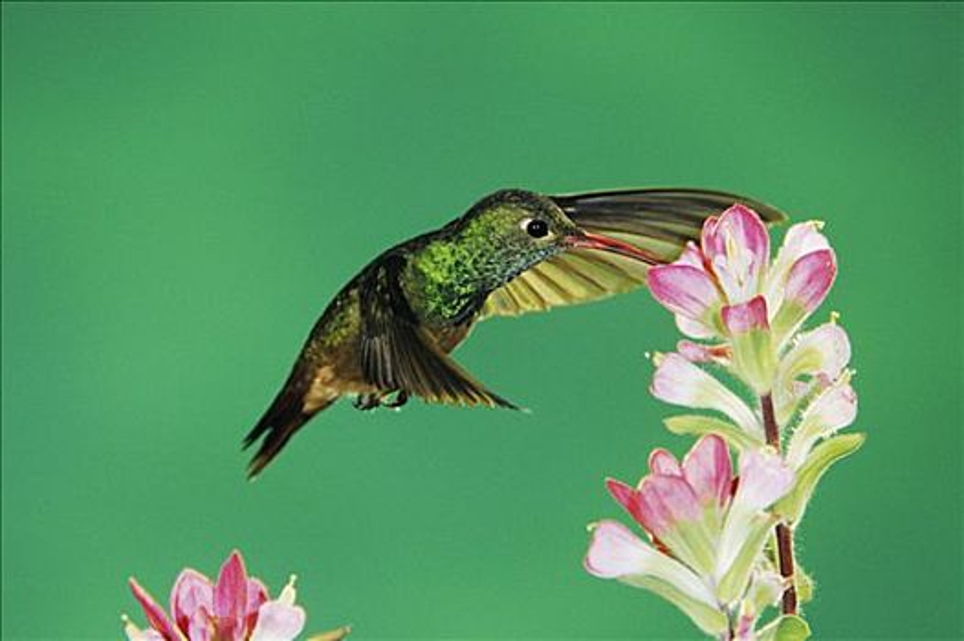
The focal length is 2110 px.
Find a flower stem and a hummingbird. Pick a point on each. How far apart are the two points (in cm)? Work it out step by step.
Flower stem: at (781, 528), depth ≈ 38.3 cm
Hummingbird: at (475, 288), depth ≈ 52.4 cm
Gap across the image ≈ 7.2 cm
Depth gap = 52.4 − 38.3 = 14.1 cm
Straight-line distance = √(gap across the image² + depth gap²) = √(7.2² + 14.1²) = 15.8 cm
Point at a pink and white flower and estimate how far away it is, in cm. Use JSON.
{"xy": [693, 528], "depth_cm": 38.0}
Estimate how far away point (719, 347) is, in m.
0.396
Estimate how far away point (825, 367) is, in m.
0.392
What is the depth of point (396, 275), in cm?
52.8
